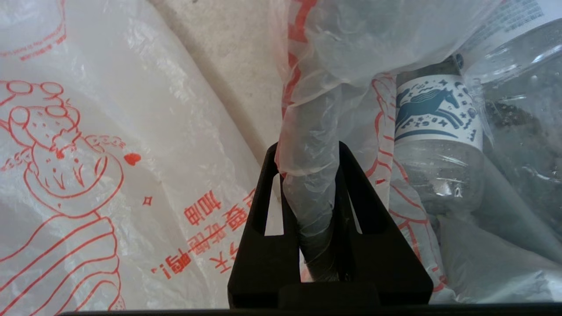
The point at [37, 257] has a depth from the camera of 11.2 in.
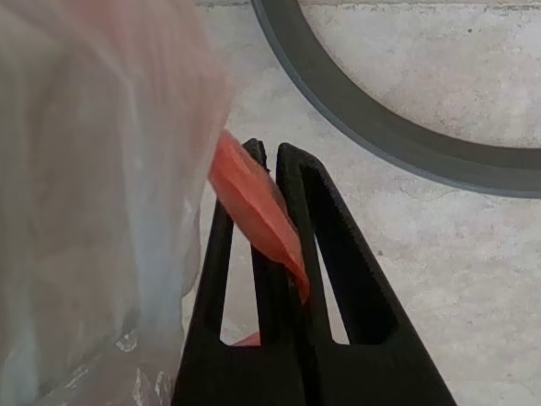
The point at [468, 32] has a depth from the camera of 9.9 in.
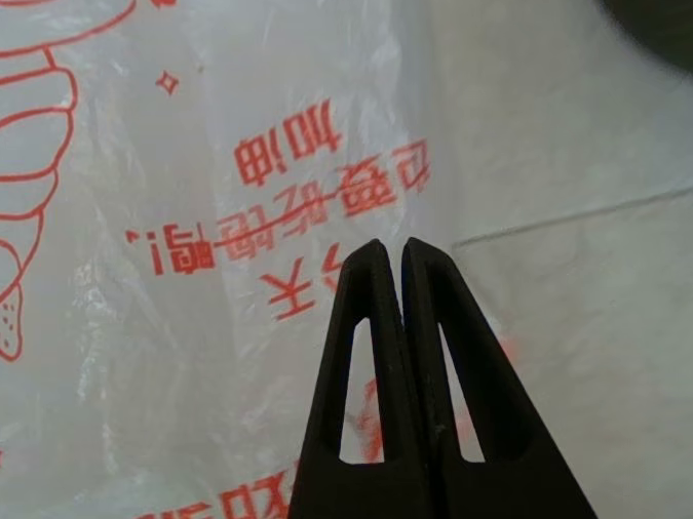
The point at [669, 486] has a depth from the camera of 17.1 in.
